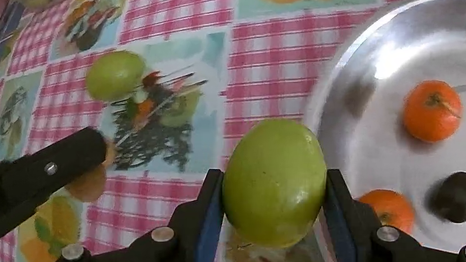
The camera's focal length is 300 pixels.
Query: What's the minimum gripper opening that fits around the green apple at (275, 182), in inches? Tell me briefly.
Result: The green apple at (275, 182) is approximately 1.5 in in width.
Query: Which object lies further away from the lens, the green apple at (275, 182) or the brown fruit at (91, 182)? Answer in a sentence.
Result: Between the brown fruit at (91, 182) and the green apple at (275, 182), the one that lies farther from the camera is the brown fruit.
